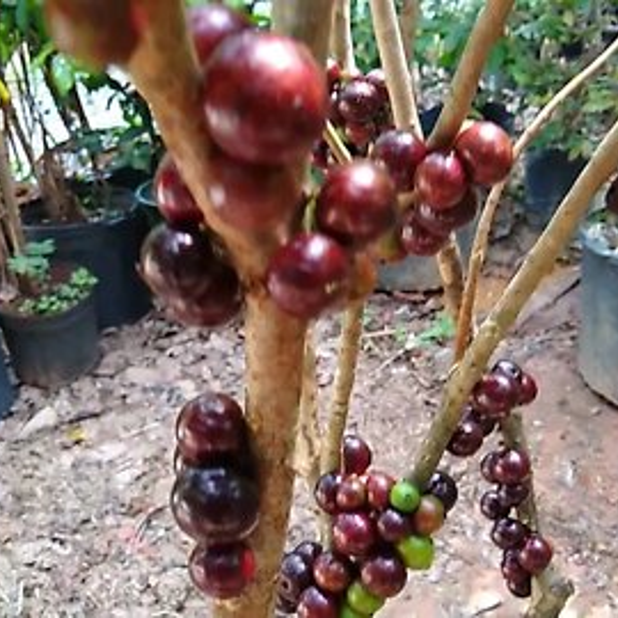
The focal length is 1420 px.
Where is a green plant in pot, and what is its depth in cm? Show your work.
Position in the image: (49, 319)
Endpoints: (42, 241), (56, 385)
Size in pixels = sqrt((56 - 42)^2 + (385 - 241)^2) = 145 px
True size ≈ 31.9 cm
Distance = focal length * true size / size in pixels = 1420 * 31.9 / 145 = 312.4 cm
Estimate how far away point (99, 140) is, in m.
3.525
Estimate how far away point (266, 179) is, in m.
1.216
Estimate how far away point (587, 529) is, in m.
2.516
